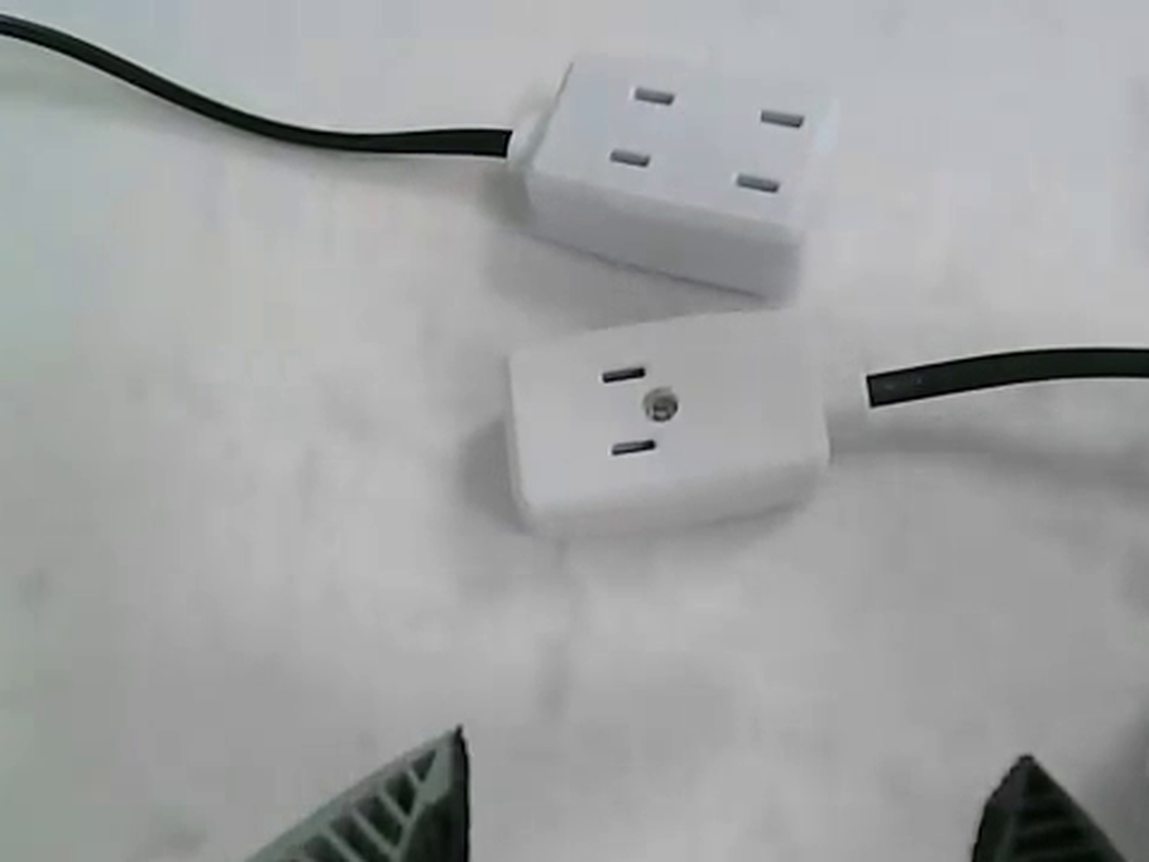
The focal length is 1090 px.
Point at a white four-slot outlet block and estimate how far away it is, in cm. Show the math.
Position in the image: (676, 164)
Opposite edges: (511, 148), (804, 197)
Apparent span = sqrt((804 - 511)^2 + (197 - 148)^2) = 297 px
Real span: about 4.9 cm
Depth = focal length * real span / apparent span = 1090 * 4.9 / 297 = 18.0 cm
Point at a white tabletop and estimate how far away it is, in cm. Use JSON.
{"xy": [128, 602], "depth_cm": 17.8}
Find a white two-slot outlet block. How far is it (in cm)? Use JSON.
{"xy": [664, 429], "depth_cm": 15.8}
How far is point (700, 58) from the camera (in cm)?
17.6
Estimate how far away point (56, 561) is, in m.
0.181
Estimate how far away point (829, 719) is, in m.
0.157
